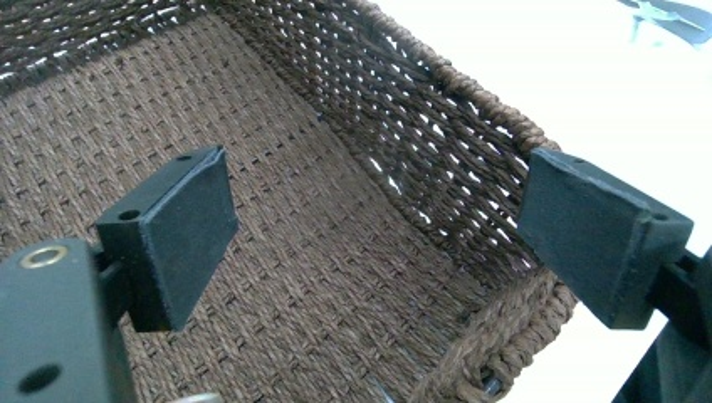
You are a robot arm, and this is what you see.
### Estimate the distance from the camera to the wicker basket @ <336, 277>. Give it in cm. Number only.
22.8

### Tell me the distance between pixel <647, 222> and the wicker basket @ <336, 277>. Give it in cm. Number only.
18.1

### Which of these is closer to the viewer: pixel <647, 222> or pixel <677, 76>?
pixel <647, 222>

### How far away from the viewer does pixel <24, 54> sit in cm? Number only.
28.6

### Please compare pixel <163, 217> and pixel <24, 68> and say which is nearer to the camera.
pixel <163, 217>

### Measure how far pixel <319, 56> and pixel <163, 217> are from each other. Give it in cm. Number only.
20.4

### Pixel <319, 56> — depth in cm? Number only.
24.6

